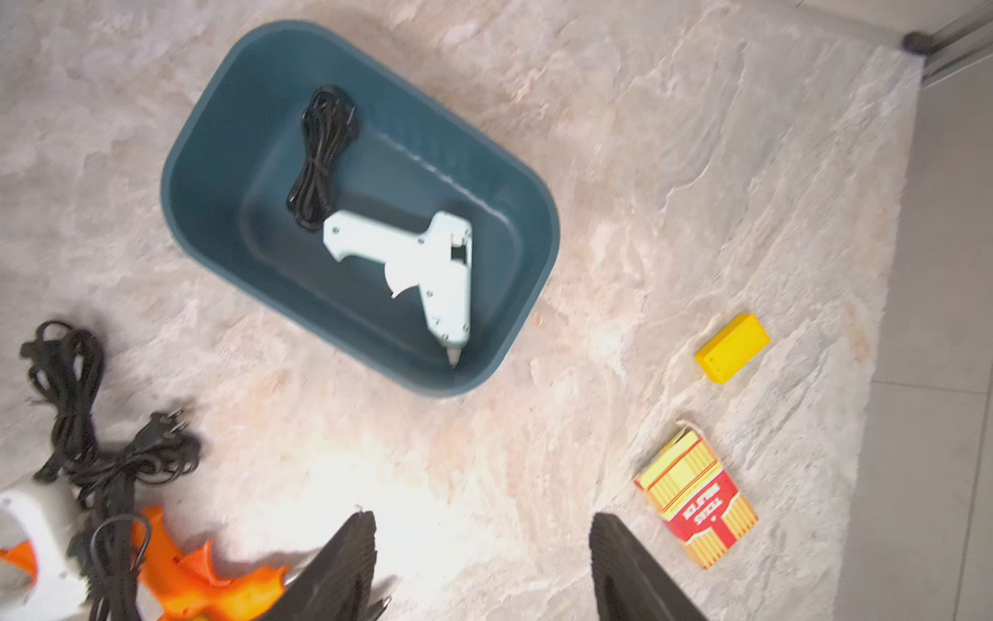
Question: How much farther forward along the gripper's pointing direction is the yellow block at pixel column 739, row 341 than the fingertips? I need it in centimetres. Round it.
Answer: roughly 22cm

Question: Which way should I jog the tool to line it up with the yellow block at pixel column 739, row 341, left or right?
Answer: right

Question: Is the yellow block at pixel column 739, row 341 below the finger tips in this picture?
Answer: no

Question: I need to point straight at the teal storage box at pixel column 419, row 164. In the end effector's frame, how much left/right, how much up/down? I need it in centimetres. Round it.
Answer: 6cm left; 7cm up

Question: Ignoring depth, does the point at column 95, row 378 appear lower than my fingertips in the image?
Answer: no

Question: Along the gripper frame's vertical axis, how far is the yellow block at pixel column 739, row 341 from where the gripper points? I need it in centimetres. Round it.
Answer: 6cm down

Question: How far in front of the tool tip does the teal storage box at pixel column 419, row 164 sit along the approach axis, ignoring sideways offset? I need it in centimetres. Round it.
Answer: roughly 27cm

